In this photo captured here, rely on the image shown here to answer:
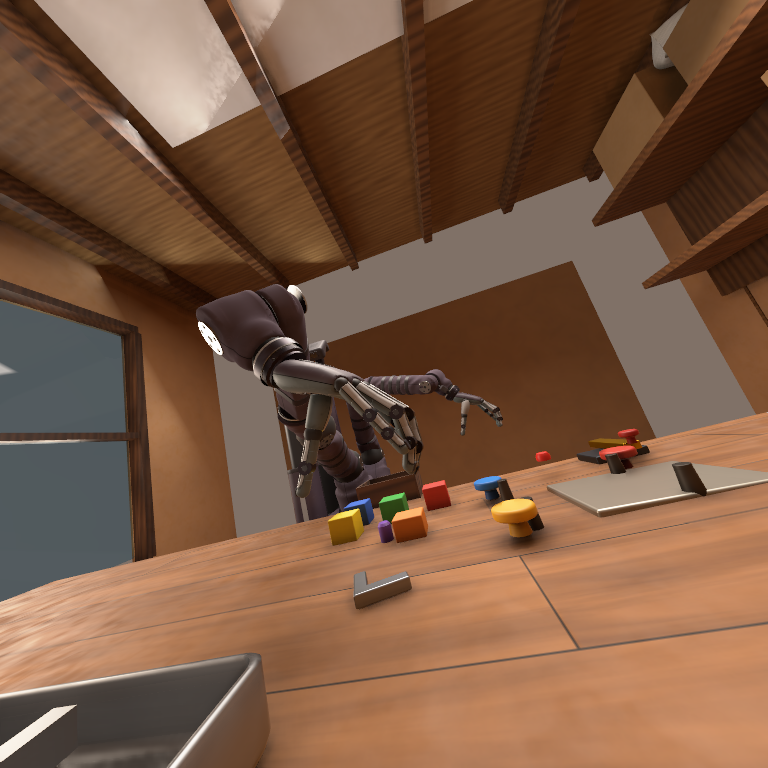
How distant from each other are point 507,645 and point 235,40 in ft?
5.90

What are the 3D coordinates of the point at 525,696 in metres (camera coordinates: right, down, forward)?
(0.070, 0.155, 0.135)

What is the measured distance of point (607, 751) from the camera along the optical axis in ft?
0.35

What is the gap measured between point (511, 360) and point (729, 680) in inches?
151.13

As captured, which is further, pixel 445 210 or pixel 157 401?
pixel 445 210

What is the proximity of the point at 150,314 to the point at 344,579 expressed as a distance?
109.56 inches

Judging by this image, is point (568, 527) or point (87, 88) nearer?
point (568, 527)

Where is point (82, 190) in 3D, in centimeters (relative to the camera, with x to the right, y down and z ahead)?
(-162.7, -104.4, 147.7)

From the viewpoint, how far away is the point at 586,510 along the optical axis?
1.075ft

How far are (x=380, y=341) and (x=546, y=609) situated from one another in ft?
12.84

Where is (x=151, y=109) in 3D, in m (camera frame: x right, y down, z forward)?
(-1.015, -1.199, 1.196)

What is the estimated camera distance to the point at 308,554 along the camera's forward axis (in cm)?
44.5

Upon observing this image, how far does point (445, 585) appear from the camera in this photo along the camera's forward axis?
0.25 meters

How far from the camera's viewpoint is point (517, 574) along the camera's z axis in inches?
9.38

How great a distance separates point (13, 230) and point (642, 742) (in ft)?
9.25

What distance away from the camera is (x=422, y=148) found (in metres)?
1.59

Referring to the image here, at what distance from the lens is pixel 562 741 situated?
4.48 inches

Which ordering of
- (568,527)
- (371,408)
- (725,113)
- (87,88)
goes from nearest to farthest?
(371,408) < (568,527) < (87,88) < (725,113)

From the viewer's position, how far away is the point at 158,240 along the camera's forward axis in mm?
1867

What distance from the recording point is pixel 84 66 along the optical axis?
108.1 cm

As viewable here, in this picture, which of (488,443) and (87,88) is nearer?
(87,88)

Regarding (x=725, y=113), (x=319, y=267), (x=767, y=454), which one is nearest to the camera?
(x=767, y=454)

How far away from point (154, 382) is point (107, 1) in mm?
1921
